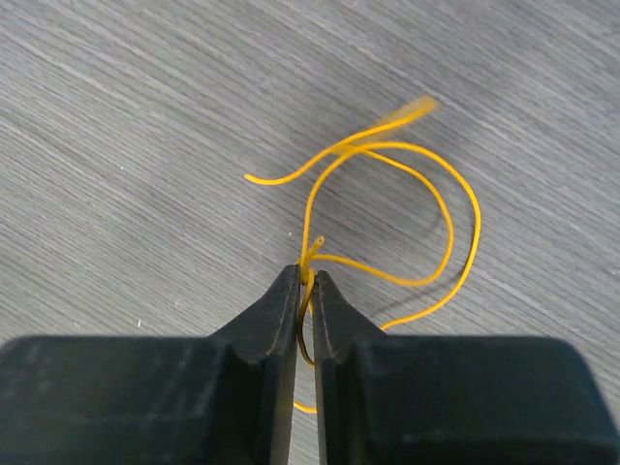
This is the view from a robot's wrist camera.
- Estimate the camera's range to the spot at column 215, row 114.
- Depth: 16 centimetres.
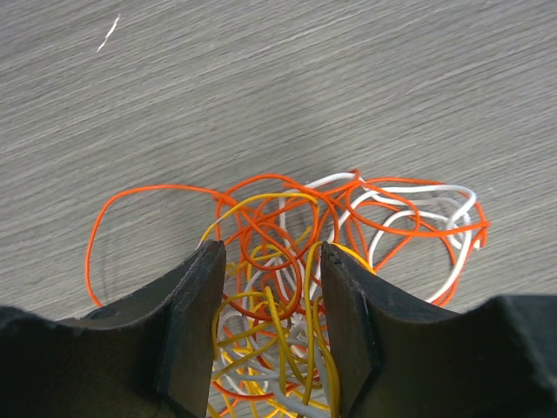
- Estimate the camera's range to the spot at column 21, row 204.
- Depth: 20 centimetres.
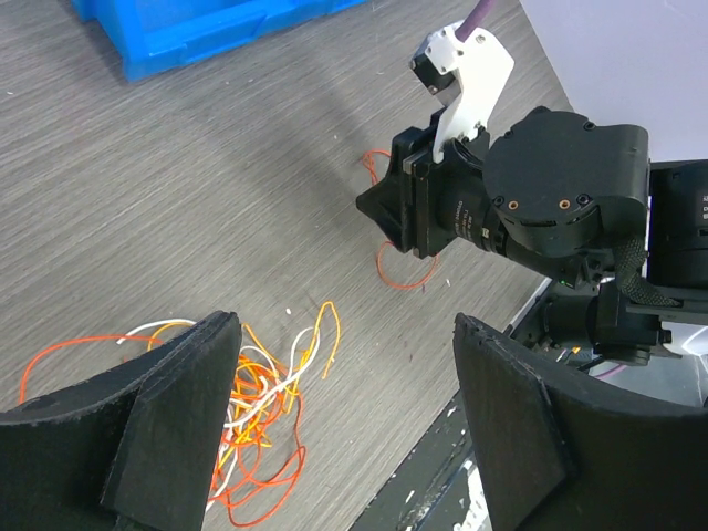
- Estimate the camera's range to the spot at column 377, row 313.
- Depth: 42 centimetres.
